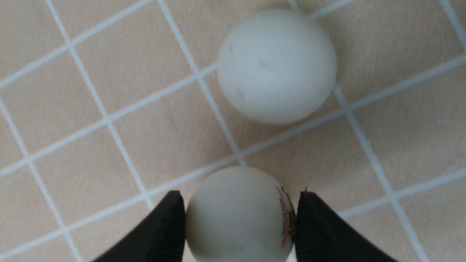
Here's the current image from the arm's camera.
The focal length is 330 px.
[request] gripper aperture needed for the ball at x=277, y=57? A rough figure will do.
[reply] About 4cm
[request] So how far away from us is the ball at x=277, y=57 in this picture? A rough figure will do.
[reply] About 9cm
